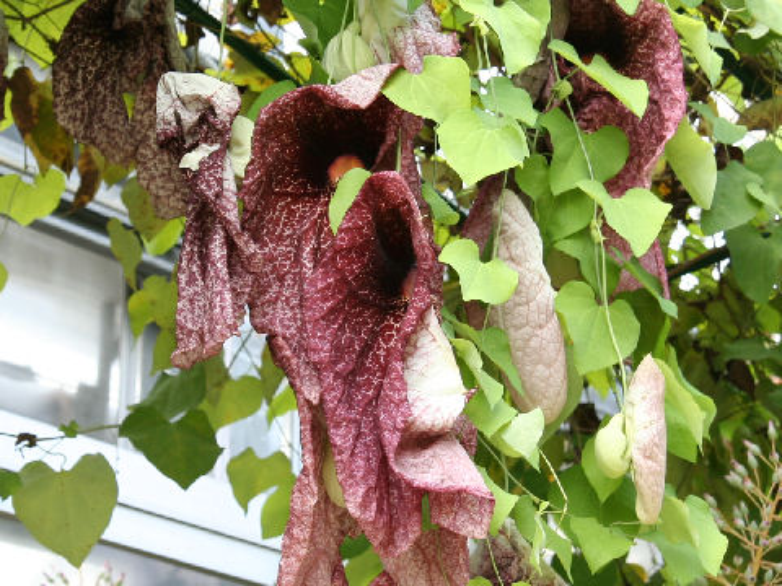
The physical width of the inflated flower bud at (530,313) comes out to 4 cm.
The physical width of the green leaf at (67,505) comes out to 8 cm.
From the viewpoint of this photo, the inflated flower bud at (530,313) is 137 cm away.
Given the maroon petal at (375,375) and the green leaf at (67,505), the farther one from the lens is the green leaf.
